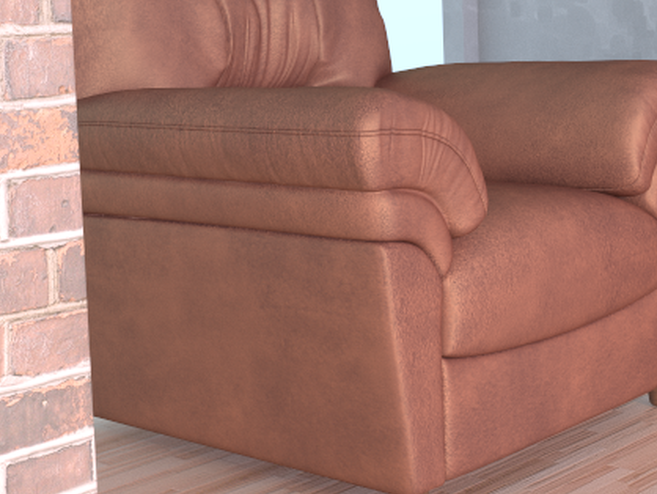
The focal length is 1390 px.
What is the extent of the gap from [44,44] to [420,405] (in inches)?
36.4

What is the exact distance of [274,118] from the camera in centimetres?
194

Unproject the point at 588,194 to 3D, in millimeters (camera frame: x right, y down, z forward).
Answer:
(436, -88, 2317)

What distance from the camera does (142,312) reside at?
2277 millimetres

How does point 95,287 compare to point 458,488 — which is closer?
point 458,488

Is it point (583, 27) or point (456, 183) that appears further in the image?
point (583, 27)

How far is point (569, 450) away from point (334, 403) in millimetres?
495

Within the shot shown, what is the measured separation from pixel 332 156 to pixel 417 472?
47 cm

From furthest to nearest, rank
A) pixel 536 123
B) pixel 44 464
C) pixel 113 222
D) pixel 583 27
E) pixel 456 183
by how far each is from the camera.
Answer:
pixel 583 27 → pixel 536 123 → pixel 113 222 → pixel 456 183 → pixel 44 464

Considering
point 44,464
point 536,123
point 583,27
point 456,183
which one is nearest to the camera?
point 44,464

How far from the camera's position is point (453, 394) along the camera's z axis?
79.6 inches

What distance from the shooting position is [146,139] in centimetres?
212

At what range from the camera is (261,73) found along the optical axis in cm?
261

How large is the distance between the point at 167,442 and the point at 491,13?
3.09 metres

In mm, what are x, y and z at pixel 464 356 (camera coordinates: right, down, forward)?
(198, 158, 2037)

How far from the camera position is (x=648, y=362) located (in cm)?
242

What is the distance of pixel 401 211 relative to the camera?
1897mm

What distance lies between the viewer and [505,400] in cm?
212

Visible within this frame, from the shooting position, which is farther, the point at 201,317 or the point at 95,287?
the point at 95,287

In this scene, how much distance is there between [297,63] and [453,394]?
88cm

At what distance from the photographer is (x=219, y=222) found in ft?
6.85

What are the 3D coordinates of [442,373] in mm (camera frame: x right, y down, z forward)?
(164, 180, 2010)

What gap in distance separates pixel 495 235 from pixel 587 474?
1.37 feet
